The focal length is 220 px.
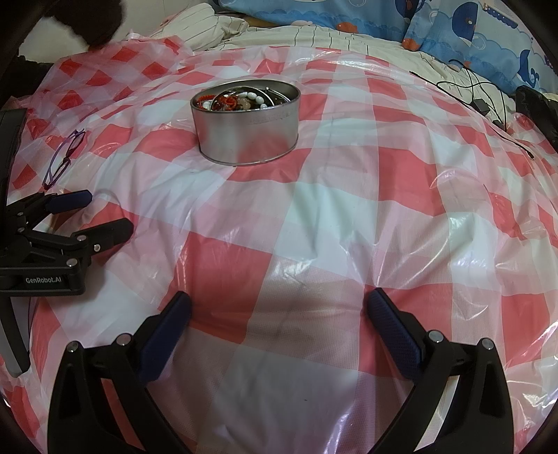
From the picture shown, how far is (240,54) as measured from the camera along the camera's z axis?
0.36 meters

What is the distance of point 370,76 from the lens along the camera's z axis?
0.895 ft

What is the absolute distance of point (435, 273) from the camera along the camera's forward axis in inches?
3.91

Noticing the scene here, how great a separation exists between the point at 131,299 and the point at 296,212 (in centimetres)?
11.7

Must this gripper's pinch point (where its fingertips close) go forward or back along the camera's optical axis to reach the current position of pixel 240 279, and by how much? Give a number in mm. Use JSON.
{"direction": "back", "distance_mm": 19}

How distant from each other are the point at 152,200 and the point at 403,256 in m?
0.17

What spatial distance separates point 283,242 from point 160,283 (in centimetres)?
7.9

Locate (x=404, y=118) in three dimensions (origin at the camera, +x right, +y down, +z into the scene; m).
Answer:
(0.132, -0.122, 0.174)

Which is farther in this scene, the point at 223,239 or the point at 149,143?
the point at 149,143

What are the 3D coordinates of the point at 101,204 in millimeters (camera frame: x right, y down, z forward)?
(-163, -27, 144)

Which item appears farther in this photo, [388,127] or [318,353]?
[388,127]

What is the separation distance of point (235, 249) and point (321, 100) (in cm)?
20.7

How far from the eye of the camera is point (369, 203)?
0.13 metres

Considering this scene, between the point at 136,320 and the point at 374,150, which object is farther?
the point at 374,150

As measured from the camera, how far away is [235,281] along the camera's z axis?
0.359ft

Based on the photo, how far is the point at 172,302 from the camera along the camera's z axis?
0.307 feet

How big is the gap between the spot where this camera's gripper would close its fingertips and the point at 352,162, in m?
0.11

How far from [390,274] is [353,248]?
27 mm

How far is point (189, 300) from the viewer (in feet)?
0.35

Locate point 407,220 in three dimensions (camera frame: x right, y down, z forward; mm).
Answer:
(82, -9, 121)

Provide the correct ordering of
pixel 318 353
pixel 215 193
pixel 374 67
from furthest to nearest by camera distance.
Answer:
pixel 374 67
pixel 215 193
pixel 318 353

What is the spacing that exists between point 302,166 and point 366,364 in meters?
0.14

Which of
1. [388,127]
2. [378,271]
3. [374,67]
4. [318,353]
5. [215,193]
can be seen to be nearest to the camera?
[318,353]

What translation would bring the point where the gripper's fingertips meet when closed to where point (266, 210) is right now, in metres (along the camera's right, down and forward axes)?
(-0.009, -0.051, 0.001)

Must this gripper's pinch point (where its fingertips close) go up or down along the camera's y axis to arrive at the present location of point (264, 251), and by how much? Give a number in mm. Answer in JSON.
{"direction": "up", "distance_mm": 27}

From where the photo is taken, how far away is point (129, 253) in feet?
0.40

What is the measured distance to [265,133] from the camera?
15.3 cm
